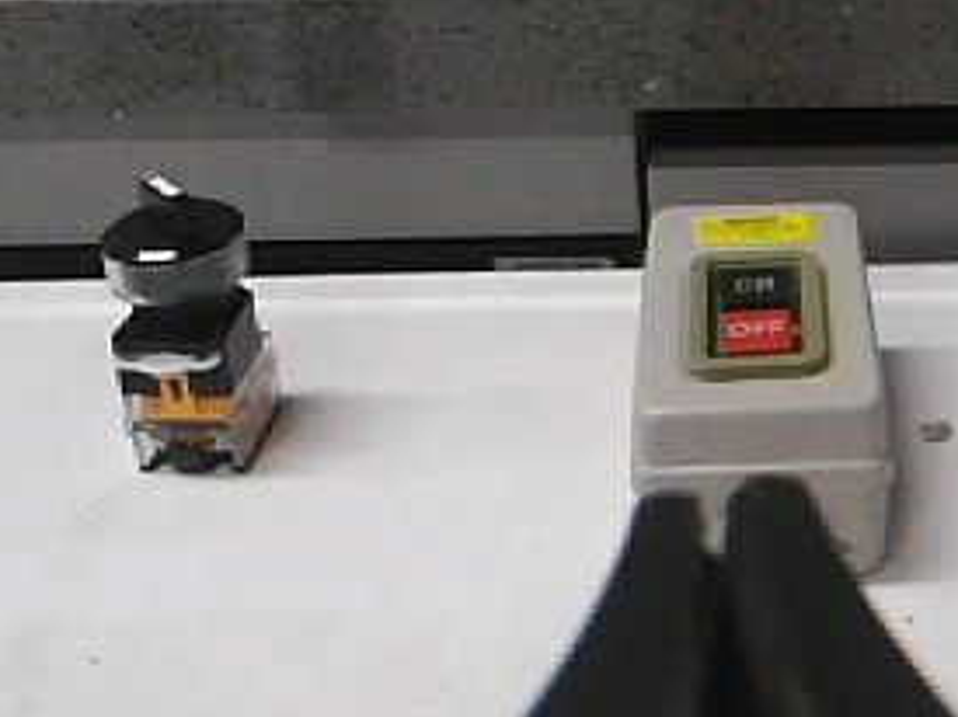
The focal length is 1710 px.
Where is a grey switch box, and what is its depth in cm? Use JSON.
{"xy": [761, 356], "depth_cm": 39.3}
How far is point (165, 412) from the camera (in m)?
0.439
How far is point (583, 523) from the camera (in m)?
0.424
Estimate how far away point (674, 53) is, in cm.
49.9
